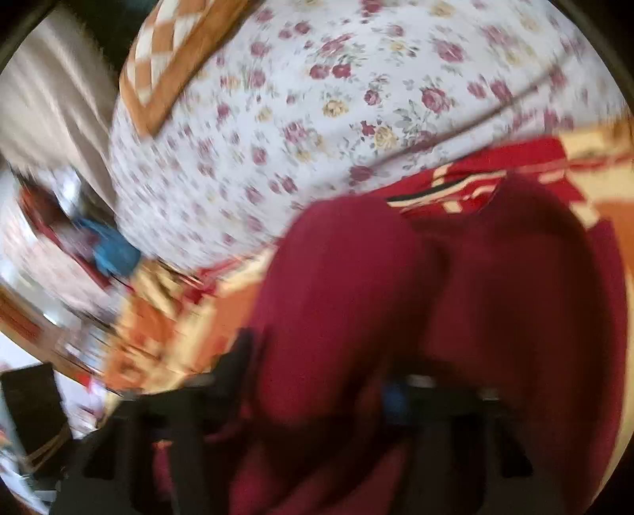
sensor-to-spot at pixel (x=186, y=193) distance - 0.421m.
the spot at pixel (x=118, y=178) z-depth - 0.517m.
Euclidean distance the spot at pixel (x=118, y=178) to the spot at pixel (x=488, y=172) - 0.818m.
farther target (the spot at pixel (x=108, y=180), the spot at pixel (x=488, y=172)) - The spot at pixel (x=108, y=180).
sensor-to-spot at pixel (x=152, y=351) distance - 0.475m.
